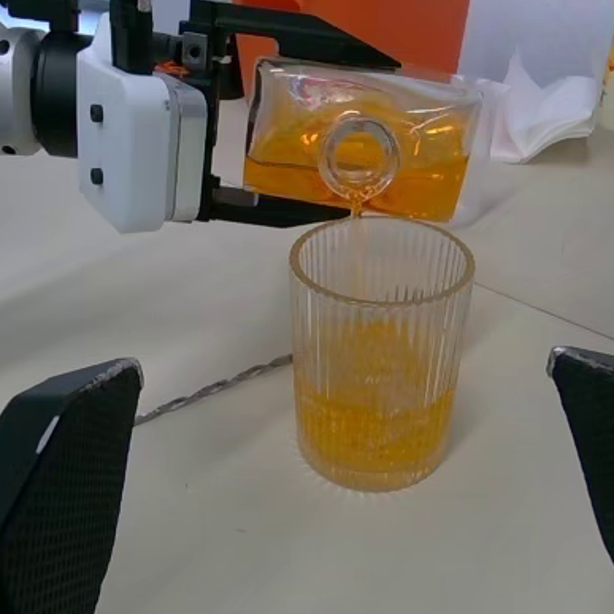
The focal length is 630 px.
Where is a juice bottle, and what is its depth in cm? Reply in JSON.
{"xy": [345, 138], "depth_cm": 22.5}
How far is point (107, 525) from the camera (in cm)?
8.5
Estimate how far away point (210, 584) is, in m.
0.23
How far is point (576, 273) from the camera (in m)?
0.40
